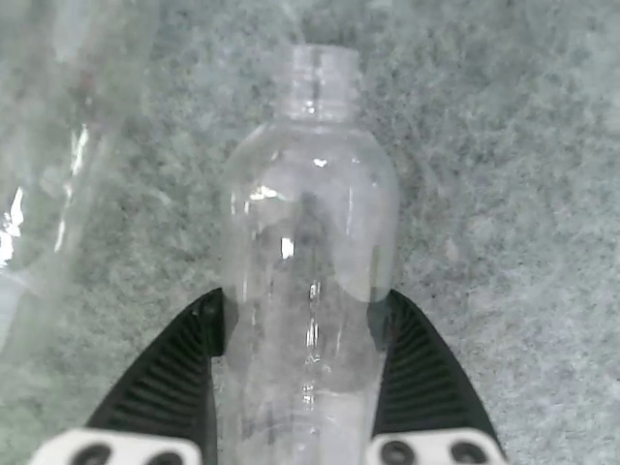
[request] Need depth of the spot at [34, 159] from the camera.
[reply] 11.8 centimeters
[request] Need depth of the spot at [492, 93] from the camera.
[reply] 12.0 centimeters
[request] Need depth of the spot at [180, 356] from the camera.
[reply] 10.0 centimeters
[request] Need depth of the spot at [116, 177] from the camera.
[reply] 12.1 centimeters
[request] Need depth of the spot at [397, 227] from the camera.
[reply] 12.8 centimeters
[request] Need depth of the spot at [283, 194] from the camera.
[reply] 11.4 centimeters
